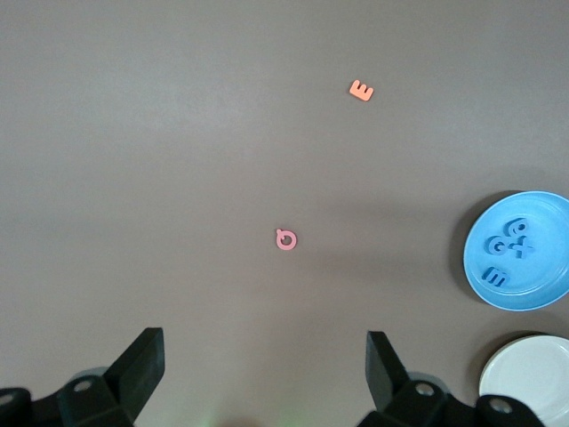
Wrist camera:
Measure the straight-line distance from point [428, 38] to the blue plate at pixel [544, 286]. (in inches) Reply in plain English. That's roughly 17.4 in.
Estimate how far from the lens the blue plate at pixel [544, 286] is. (in inches) Reply in plain English. About 22.3 in.
Could you tell me how far apart point [56, 286] and point [80, 108] really are? (in inches) Reply in plain English. Just about 12.1 in.
which is nearer, point [145, 305] or point [428, 38]
Reply in plain English. Point [428, 38] is closer.
From the camera, how far is point [46, 341]? (in inches) Reply in plain English. The depth is 24.2 in.
If I'm looking through this camera, how far away is point [373, 195]? (in inches) Reply in plain English. 21.7 in, roughly.
